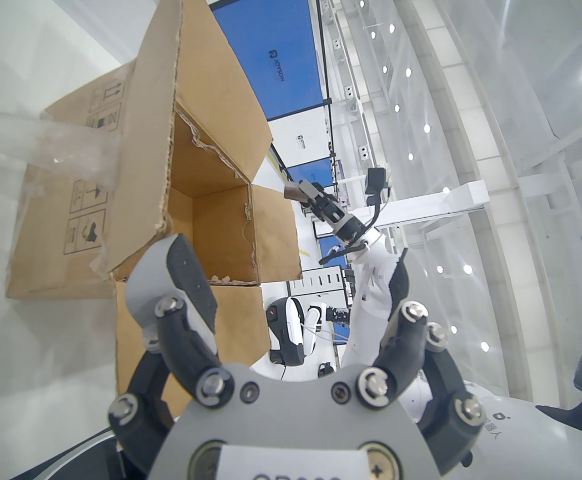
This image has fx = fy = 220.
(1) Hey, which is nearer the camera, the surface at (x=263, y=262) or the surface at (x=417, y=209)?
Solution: The surface at (x=263, y=262).
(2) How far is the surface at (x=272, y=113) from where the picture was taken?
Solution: Around 2.89 m.
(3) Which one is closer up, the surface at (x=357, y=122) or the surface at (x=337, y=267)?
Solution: The surface at (x=337, y=267).
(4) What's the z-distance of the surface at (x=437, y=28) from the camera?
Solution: Around 4.29 m.
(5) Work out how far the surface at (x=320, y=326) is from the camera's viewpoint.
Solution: Around 2.40 m.
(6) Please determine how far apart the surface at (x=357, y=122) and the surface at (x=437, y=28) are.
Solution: Around 2.53 m.
